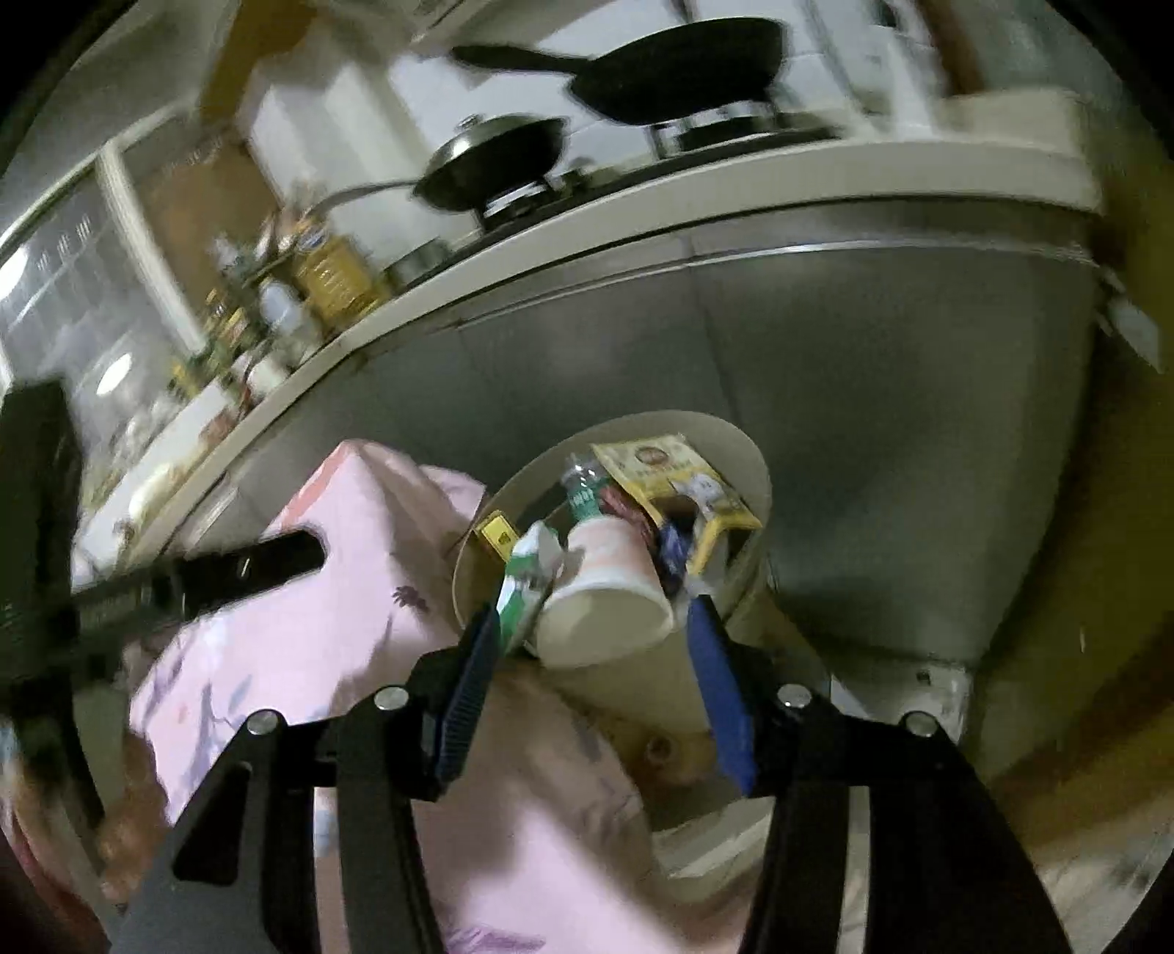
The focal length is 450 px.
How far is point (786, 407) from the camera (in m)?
0.399
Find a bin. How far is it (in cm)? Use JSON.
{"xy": [742, 456], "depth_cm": 27.1}
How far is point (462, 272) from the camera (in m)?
0.485
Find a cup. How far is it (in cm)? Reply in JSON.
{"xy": [606, 588], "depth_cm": 20.2}
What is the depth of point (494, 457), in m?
0.784
